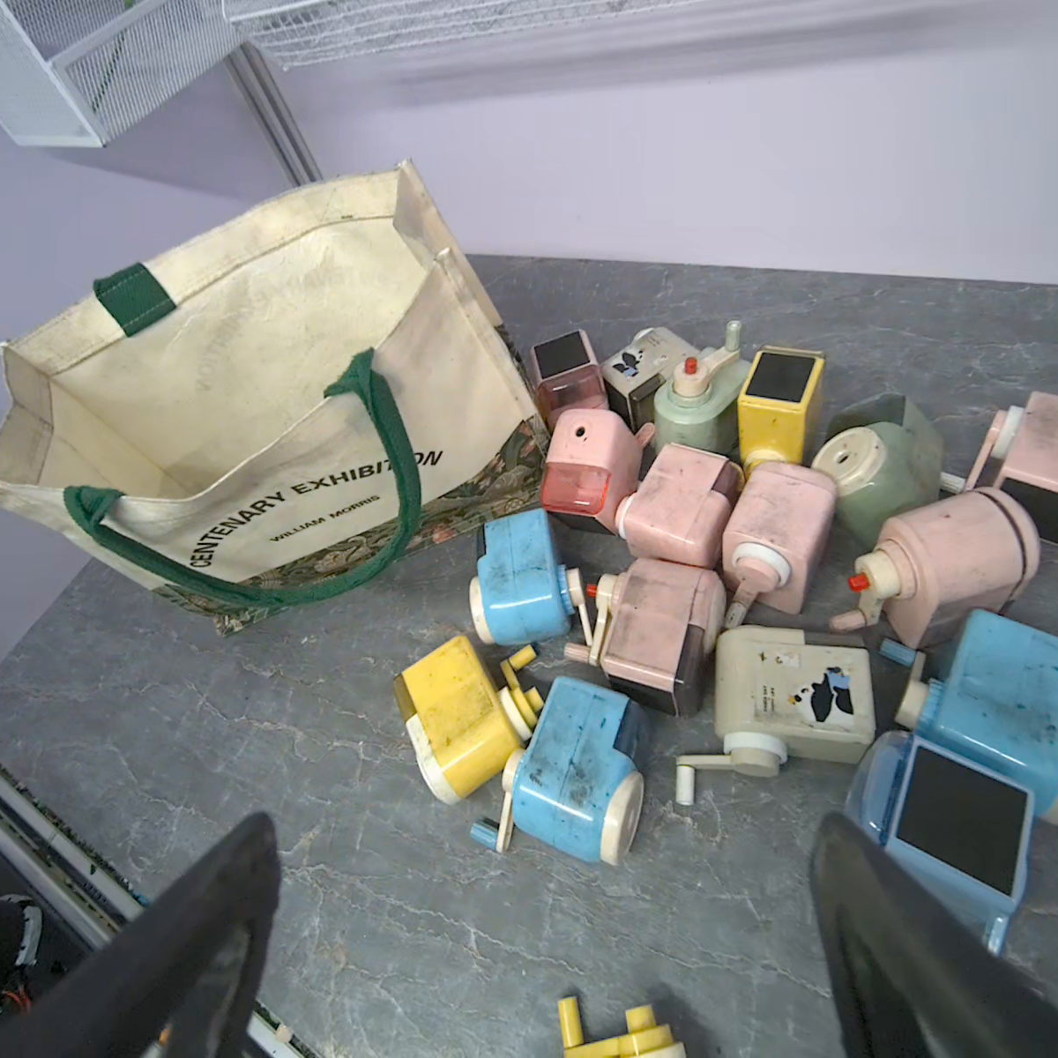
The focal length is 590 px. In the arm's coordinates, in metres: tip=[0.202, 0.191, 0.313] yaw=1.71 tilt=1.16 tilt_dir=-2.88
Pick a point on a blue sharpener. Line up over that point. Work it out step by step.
Blue sharpener: at (519, 589)
Spot straight below the gripper: (681, 982)
Gap right in the picture: about -0.077 m
Gap up in the picture: about 0.205 m
Picture right, in the arm's axes = (cos(yaw), sin(yaw)) = (cos(1.71), sin(1.71)) = (-0.139, 0.990)
Picture up, in the arm's axes = (-sin(yaw), cos(yaw)) = (-0.990, -0.139)
Move = gap right * picture right + gap up * picture up = -0.077 * (-0.139, 0.990) + 0.205 * (-0.990, -0.139) = (-0.192, -0.105) m
New position = tip + move = (0.202, 0.191) + (-0.192, -0.105) = (0.010, 0.086) m
Distance to move = sqrt((-0.192)^2 + (-0.105)^2) = 0.219 m
Lined up before moving (within 0.02 m)? 0.219 >= 0.02, so no
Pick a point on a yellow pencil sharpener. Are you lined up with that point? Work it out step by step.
Yellow pencil sharpener: at (784, 383)
Spot straight below the gripper: (681, 982)
Gap right in the picture: about 0.123 m
Gap up in the picture: about 0.314 m
Picture right, in the arm's axes = (cos(yaw), sin(yaw)) = (cos(1.71), sin(1.71)) = (-0.139, 0.990)
Picture up, in the arm's axes = (-sin(yaw), cos(yaw)) = (-0.990, -0.139)
Move = gap right * picture right + gap up * picture up = 0.123 * (-0.139, 0.990) + 0.314 * (-0.990, -0.139) = (-0.328, 0.078) m
New position = tip + move = (0.202, 0.191) + (-0.328, 0.078) = (-0.126, 0.269) m
Distance to move = sqrt((-0.328)^2 + 0.078^2) = 0.337 m
Lined up (within 0.02 m)? 0.337 >= 0.02, so no
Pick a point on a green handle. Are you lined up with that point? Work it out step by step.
Green handle: at (90, 501)
Spot straight below the gripper: (681, 982)
Gap right in the picture: about -0.266 m
Gap up in the picture: about 0.182 m
Picture right, in the arm's axes = (cos(yaw), sin(yaw)) = (cos(1.71), sin(1.71)) = (-0.139, 0.990)
Picture up, in the arm's axes = (-sin(yaw), cos(yaw)) = (-0.990, -0.139)
Move = gap right * picture right + gap up * picture up = -0.266 * (-0.139, 0.990) + 0.182 * (-0.990, -0.139) = (-0.143, -0.289) m
New position = tip + move = (0.202, 0.191) + (-0.143, -0.289) = (0.059, -0.098) m
Distance to move = sqrt((-0.143)^2 + (-0.289)^2) = 0.322 m
Lined up (within 0.02 m)? 0.322 >= 0.02, so no
